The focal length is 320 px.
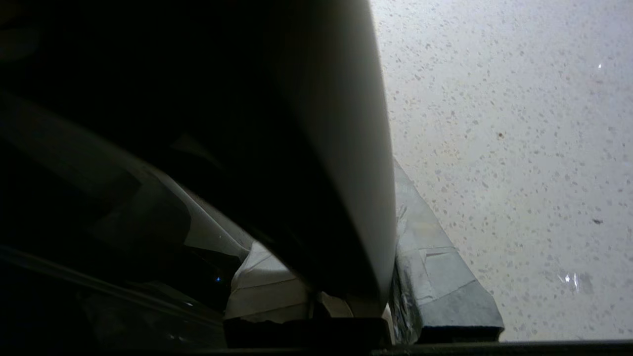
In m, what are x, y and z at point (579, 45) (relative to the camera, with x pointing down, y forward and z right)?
(-0.112, 0.262, 0.216)

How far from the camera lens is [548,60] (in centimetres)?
25.7

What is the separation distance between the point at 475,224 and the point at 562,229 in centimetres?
5.1

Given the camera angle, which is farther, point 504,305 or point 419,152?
point 419,152

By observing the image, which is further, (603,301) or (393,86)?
(393,86)

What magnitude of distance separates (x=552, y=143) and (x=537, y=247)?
0.080 meters

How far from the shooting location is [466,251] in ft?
0.628

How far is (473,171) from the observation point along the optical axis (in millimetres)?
215

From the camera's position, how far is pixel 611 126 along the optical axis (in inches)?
8.84

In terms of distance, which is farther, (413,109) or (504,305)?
(413,109)

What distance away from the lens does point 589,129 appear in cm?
22.4

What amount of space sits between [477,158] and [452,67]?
8.7 cm

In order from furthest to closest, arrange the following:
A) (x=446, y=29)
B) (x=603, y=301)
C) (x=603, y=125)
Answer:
(x=446, y=29), (x=603, y=125), (x=603, y=301)

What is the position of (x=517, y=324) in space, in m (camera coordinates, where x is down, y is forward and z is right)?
(0.078, 0.172, 0.108)

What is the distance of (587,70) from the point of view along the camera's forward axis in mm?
249

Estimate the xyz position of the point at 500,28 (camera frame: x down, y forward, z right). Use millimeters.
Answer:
(-133, 277, 160)

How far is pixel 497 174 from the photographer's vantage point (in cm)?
21.3

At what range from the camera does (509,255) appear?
0.619 feet

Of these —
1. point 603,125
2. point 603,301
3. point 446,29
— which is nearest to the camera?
point 603,301

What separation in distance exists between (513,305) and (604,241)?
2.82 inches

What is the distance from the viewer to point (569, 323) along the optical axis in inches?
6.71

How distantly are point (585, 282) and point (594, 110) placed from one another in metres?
0.131

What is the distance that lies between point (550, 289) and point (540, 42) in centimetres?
20.6
